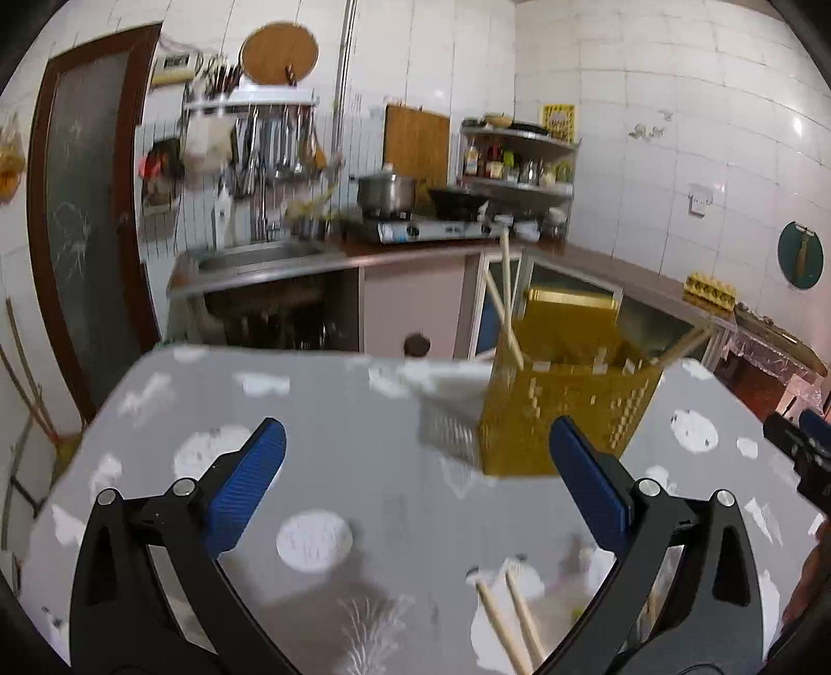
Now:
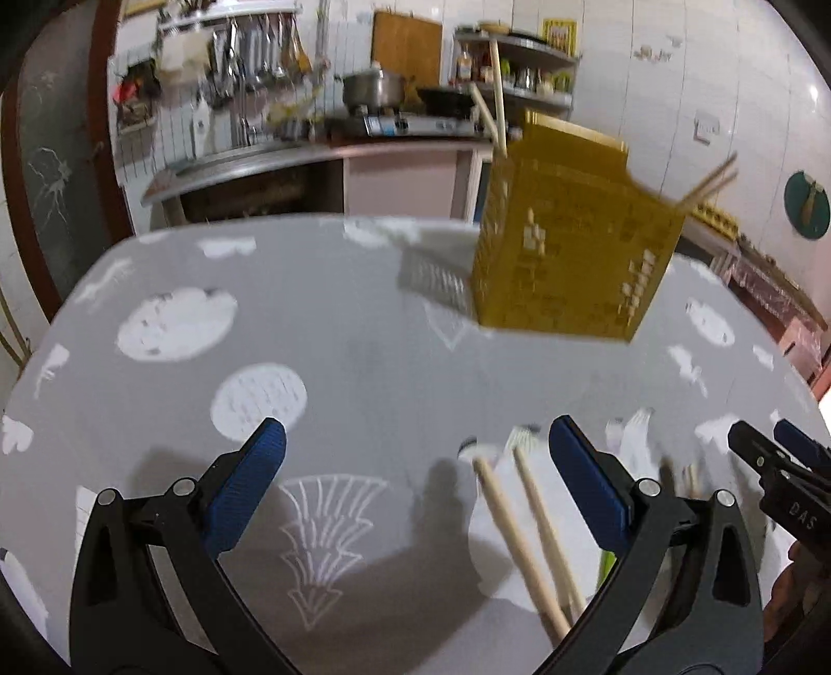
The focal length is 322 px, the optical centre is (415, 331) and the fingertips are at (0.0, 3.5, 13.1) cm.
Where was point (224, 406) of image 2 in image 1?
[287, 543]
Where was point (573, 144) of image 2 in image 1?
[566, 312]
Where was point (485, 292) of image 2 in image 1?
[490, 446]
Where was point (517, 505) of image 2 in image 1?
[507, 613]
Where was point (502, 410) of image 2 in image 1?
[499, 545]
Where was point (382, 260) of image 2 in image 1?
[404, 413]
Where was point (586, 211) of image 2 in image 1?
[572, 392]
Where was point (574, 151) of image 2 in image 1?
[567, 319]
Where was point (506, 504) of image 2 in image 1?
[500, 613]
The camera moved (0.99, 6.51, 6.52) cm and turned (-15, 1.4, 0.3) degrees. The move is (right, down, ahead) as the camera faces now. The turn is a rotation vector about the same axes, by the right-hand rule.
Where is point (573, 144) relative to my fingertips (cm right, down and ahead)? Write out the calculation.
Same point in image 1: (566, 312)
Lens distortion: too large to triangulate
Depth ≈ 21.2 cm
Right of the camera ≈ 13.2 cm
Down from the camera ≈ -15.7 cm
Offset = (right, down, depth) - fingertips = (13.2, -15.7, 21.2) - (0.0, 3.5, 13.1) = (13.2, -19.2, 8.1) cm
Is that point where the fingertips would close? no
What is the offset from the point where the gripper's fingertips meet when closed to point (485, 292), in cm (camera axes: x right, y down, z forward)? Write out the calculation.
Same point in image 1: (490, 446)
Lens distortion: too large to triangulate
Depth ≈ 23.8 cm
Right of the camera = (x - centre x) * depth / focal length = (485 - 415) * 23.8 / 322 = 5.2 cm
Down from the camera = (y - centre y) * depth / focal length = (292 - 331) * 23.8 / 322 = -2.9 cm
Offset = (right, down, depth) - fingertips = (5.2, -2.9, 23.8) - (0.0, 3.5, 13.1) = (5.2, -6.4, 10.7) cm
Is that point where the fingertips would close? no
